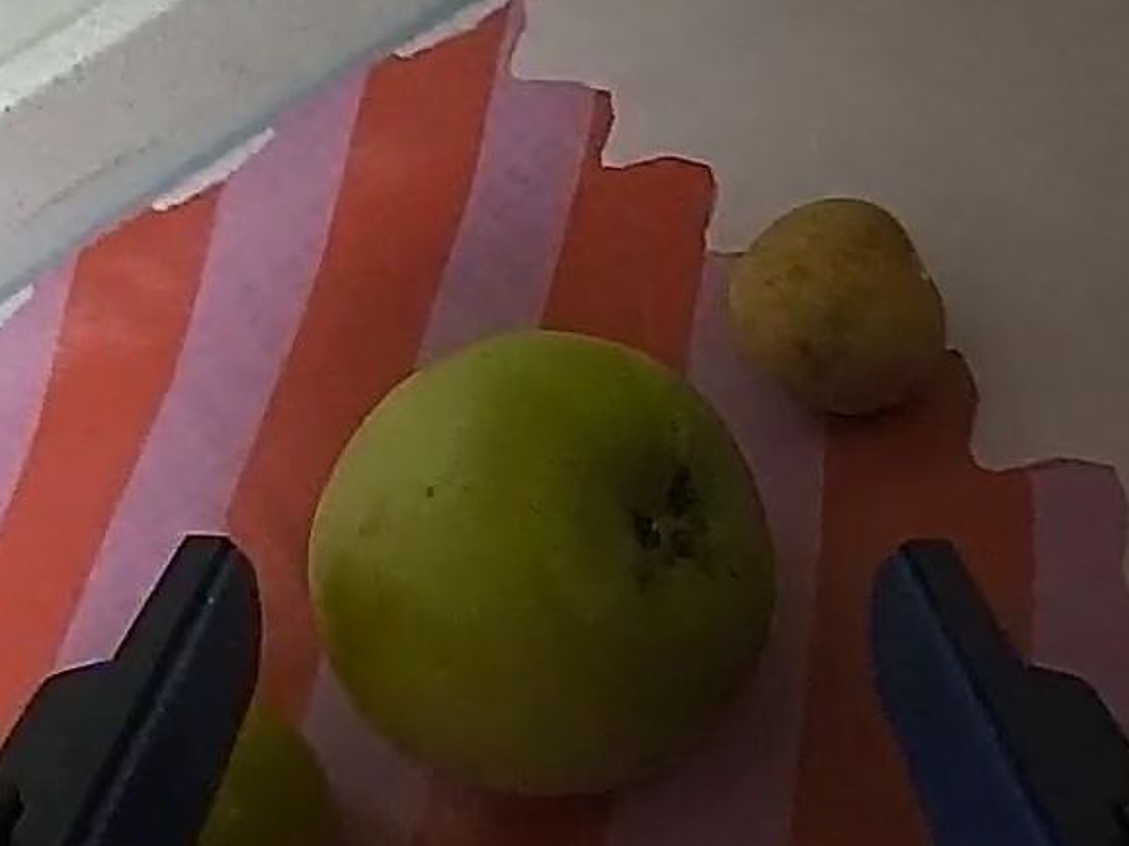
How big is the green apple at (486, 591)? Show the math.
Physical size ≈ 4.7 cm
Opposite edges: (330, 663), (748, 473)
Size in the image = √((748 - 330)² + (663 - 473)²) = 459 px
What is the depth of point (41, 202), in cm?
19.6
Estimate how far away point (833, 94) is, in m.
0.200
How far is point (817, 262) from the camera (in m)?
0.146
